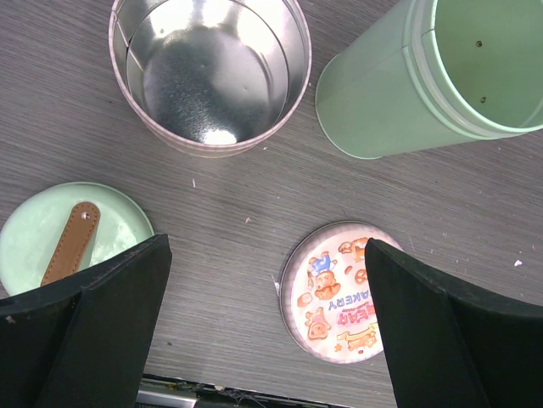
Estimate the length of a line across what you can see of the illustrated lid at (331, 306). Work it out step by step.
True size ≈ 12.8 cm
Edges: (322, 359), (347, 221)
Size in pixels = sqrt((347 - 322)^2 + (359 - 221)^2) = 140 px
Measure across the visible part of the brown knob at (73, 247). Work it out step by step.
True size ≈ 1.9 cm
Edges: (59, 241), (84, 252)
Size in pixels = sqrt((84 - 59)^2 + (252 - 241)^2) = 27 px
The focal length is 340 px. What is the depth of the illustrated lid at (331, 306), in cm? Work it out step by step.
Distance from the camera = focal length * true size / size in pixels = 340 * 12.8 / 140 = 31.1 cm
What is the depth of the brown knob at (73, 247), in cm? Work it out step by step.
Distance from the camera = focal length * true size / size in pixels = 340 * 1.9 / 27 = 23.9 cm
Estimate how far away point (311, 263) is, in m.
0.30
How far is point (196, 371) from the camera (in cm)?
29.6
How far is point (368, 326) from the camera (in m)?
0.32
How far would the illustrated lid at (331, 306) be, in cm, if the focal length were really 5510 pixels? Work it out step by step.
Distance from the camera = focal length * true size / size in pixels = 5510 * 12.8 / 140 = 503.8 cm
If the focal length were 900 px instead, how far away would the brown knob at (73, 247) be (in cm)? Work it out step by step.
Distance from the camera = focal length * true size / size in pixels = 900 * 1.9 / 27 = 63.3 cm
